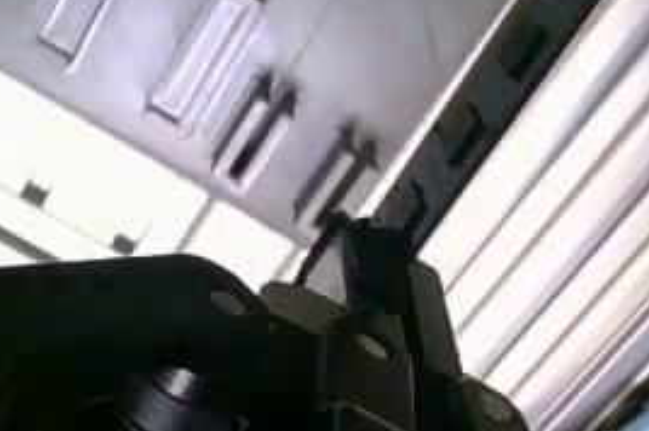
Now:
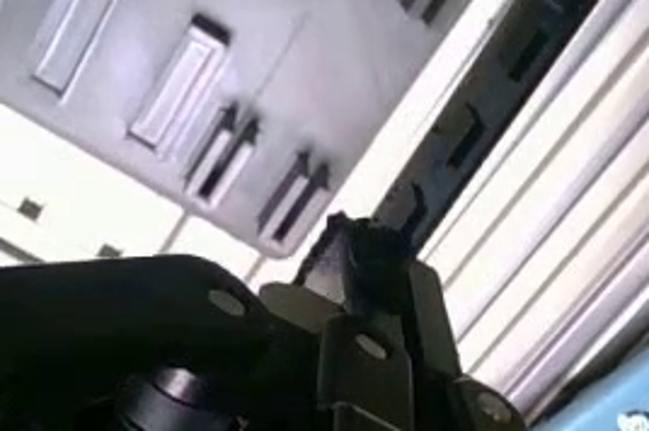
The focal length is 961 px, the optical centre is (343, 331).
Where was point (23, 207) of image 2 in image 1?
[25, 191]
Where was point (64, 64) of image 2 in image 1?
[74, 23]
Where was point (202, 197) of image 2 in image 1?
[231, 178]
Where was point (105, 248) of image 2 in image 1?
[118, 238]
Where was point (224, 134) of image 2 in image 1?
[257, 106]
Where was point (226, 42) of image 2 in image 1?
out of view
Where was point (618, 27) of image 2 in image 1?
out of view
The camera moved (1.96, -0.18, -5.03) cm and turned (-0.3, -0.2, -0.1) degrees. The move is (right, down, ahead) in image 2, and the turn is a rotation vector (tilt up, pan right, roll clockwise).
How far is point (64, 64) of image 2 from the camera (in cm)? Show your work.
Match in image 1: (74, 23)
Lens distortion: small
Without the rotation = (74, 23) rotated by (0.3, 0.2, 0.1) degrees = (78, 17)
Shift in y = 17 - 64 = -47 px
Pixels from centre = 17 - 331 = -314 px
Depth = (focal length * move down - pixels from centre * move ahead) / shift = (961 * (-0.18) - (-314) * (-5.03)) / (-47) = (-172.98 - 1579.42) / (-47) = -1752.4 / (-47) = 37.3 cm
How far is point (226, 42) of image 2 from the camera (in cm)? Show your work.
Match in image 1: out of view, so can't triangulate
Estimated depth ≈ 38.4 cm
